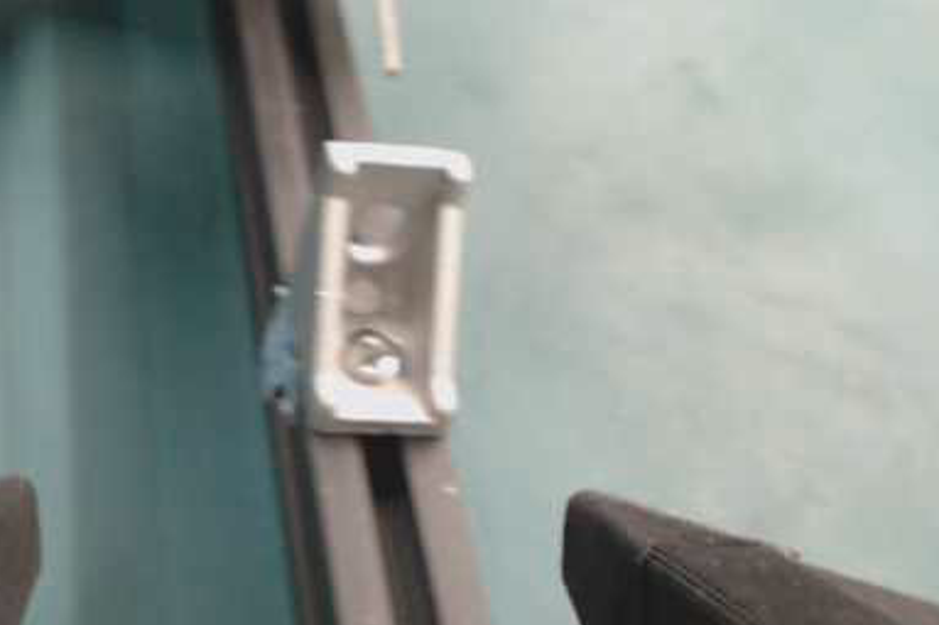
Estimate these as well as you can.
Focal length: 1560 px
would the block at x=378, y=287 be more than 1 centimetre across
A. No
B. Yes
B
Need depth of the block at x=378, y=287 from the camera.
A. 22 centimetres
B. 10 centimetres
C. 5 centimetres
A
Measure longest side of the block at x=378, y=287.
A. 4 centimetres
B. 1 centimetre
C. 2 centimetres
A
